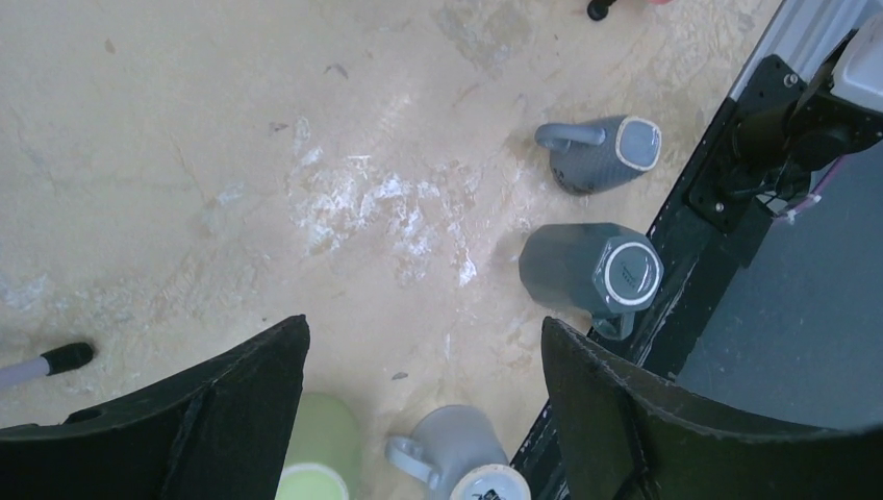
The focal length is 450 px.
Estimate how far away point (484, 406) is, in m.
0.423
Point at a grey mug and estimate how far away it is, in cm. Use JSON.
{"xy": [605, 150], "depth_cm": 36.0}
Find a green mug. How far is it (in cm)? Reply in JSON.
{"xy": [323, 457], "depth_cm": 29.4}
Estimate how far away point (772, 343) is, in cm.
49.9
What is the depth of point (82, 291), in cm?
33.6
